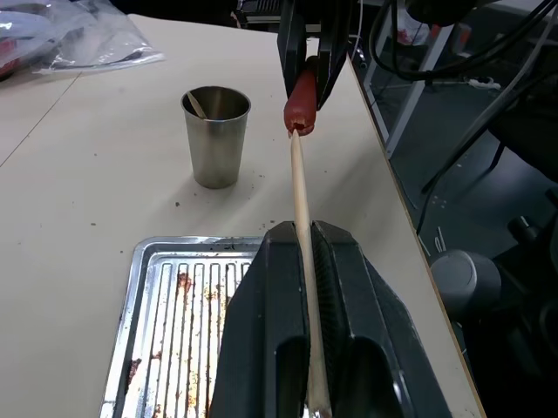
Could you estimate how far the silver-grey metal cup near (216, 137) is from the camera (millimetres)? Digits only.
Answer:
288
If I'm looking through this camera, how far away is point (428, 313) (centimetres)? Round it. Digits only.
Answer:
26
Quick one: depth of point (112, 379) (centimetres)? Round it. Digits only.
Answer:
20
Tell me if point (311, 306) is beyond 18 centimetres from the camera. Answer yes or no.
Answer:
no
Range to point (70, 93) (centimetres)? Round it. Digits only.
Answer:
44
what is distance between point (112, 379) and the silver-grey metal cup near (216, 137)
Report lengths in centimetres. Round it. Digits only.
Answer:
19
